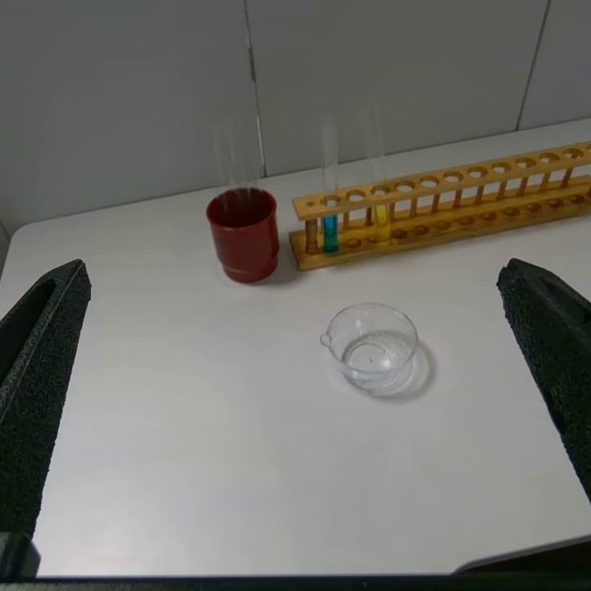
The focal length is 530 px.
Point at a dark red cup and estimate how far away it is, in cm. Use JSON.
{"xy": [241, 210], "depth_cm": 63.7}
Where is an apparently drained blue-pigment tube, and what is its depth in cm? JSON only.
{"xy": [332, 218], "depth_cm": 61.2}
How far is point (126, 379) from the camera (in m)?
0.556
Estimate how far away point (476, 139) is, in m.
0.791
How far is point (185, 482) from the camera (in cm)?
47.0
